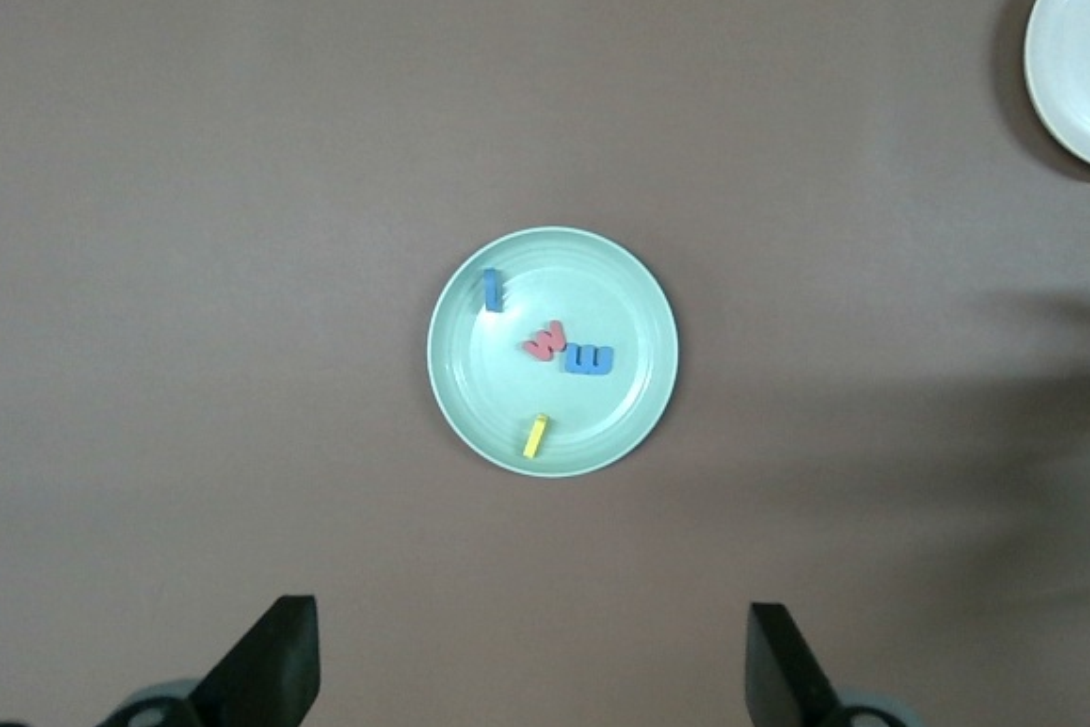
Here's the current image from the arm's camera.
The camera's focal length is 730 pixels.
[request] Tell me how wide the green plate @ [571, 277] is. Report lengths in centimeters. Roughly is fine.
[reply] around 20 centimeters
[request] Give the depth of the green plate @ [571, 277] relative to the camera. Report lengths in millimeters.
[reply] around 595 millimeters
